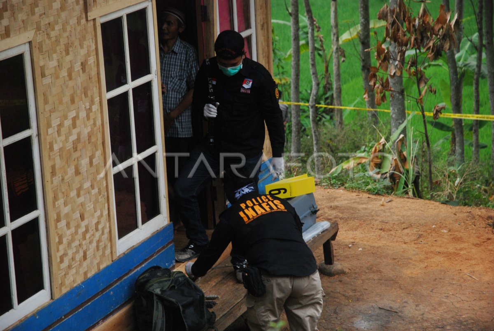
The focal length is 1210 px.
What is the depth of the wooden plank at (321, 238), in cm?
1150.8
